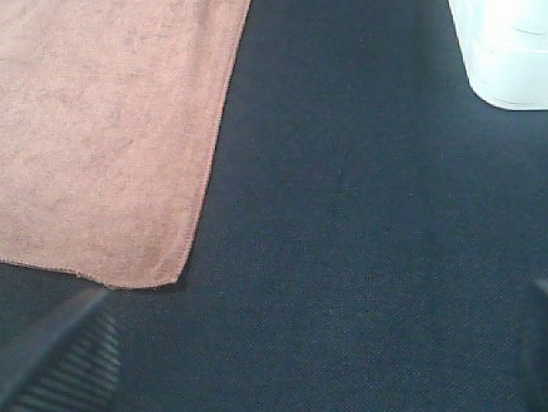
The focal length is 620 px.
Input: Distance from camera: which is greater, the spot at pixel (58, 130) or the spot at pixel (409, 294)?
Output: spot at pixel (58, 130)
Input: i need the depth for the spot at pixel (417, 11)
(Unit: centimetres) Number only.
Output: 53.3
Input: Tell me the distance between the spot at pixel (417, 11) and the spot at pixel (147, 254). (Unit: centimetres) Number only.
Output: 31.3
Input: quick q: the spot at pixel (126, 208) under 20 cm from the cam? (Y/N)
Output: N.
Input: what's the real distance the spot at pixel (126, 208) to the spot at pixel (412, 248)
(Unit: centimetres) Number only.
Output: 19.1
